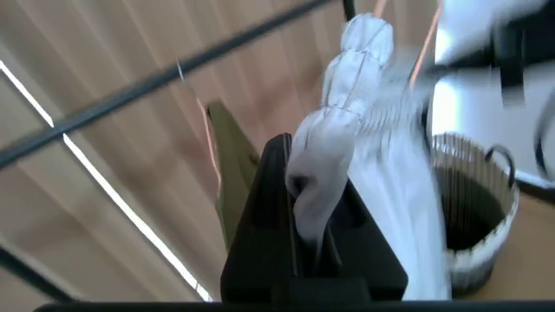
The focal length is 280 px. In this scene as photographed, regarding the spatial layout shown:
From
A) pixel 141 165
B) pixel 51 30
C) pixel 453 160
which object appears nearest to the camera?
pixel 51 30

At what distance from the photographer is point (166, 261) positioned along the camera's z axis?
2.736 feet

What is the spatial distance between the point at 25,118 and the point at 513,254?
1.581m

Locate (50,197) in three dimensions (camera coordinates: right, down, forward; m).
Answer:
(-0.523, 0.096, 0.656)

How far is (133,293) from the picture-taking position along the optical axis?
862mm

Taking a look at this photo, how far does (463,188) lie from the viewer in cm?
105.0

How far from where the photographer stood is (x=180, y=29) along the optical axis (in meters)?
0.652

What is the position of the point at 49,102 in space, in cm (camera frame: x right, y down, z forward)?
(-46.1, -11.1, 57.6)

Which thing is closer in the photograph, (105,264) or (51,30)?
(51,30)

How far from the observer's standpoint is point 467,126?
1252mm

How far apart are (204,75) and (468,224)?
1130mm

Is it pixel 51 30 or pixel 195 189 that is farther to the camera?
pixel 195 189

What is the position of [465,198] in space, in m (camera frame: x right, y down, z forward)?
(0.734, 0.162, 1.061)

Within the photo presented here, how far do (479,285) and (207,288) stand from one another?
948mm

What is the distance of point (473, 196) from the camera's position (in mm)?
1028

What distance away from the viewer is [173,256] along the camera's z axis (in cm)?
84.4

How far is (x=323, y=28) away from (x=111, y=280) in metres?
0.971

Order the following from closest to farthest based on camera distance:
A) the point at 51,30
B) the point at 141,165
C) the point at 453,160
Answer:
1. the point at 51,30
2. the point at 141,165
3. the point at 453,160

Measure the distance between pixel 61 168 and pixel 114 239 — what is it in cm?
24.7

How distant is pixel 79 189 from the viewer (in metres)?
0.669

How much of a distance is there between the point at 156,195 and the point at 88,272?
0.275m

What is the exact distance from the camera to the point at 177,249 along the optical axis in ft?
2.798
